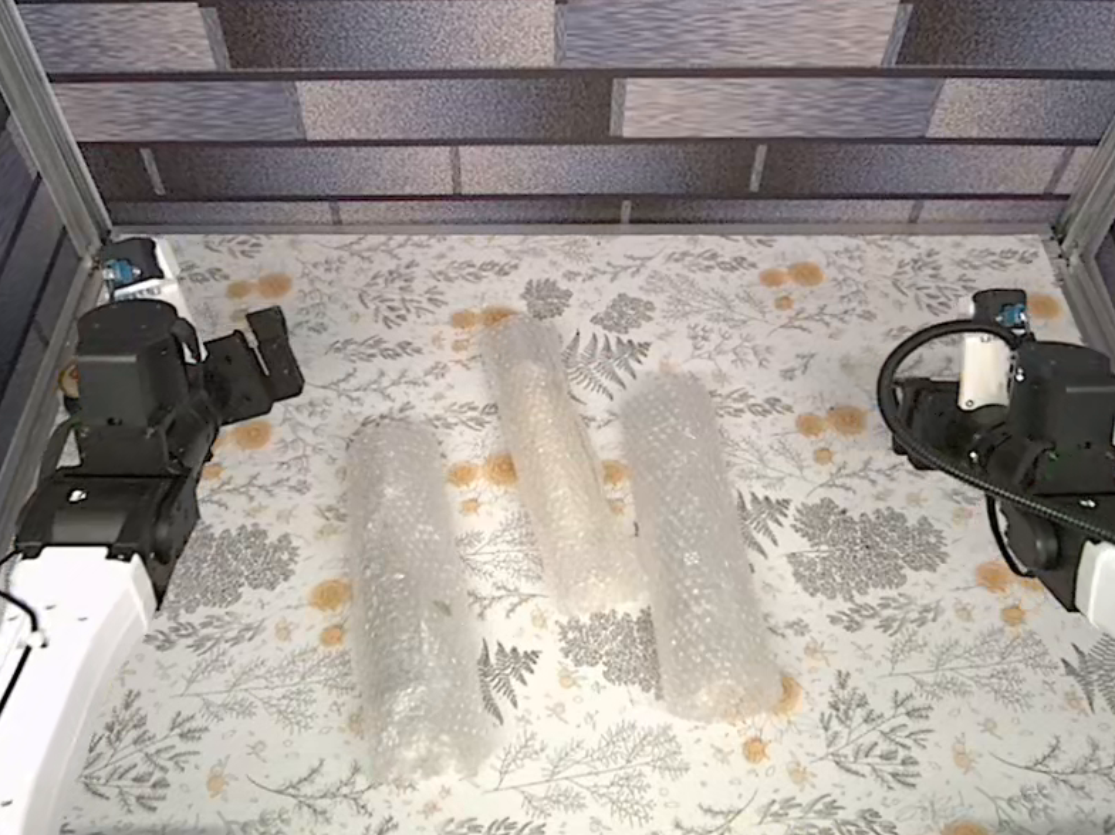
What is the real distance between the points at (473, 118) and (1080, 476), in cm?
72.5
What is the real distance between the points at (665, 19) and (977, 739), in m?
0.733
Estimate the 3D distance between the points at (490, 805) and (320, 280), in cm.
60.4
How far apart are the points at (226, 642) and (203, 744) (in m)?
0.089
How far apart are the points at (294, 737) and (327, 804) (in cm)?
6.4
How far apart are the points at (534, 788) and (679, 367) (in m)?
0.459
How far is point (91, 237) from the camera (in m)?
1.246
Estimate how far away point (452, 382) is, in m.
1.097
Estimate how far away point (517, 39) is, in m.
1.083
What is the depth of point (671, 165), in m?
1.212
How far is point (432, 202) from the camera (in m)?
1.257
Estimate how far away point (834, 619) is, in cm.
93.3
